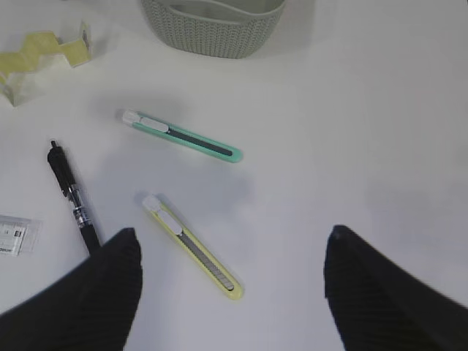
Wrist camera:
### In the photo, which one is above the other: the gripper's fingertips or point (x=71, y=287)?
the gripper's fingertips

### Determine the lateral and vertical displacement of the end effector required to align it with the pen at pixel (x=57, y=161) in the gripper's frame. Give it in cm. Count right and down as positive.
-16.4, 7.0

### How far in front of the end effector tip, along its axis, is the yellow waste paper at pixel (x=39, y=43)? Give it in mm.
296

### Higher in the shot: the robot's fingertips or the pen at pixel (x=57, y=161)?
the pen at pixel (x=57, y=161)

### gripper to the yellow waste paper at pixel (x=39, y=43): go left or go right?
left

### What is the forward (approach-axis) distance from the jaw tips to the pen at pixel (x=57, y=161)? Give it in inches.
8.7

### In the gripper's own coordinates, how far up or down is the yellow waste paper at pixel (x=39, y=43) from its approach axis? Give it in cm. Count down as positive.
-3.0

